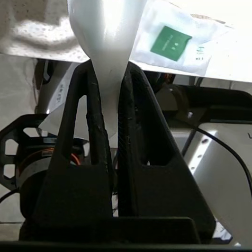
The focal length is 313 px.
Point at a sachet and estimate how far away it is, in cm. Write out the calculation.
Position in the image: (181, 41)
Edge pixels: (170, 69), (190, 13)
Apparent span = √((190 − 170)² + (69 − 13)²) = 59 px
Physical span ≈ 5.4 cm
Depth = focal length × physical span / apparent span = 313 × 5.4 / 59 = 28.6 cm
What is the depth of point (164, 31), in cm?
27.3
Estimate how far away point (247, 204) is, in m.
0.407
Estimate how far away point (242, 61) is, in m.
0.325
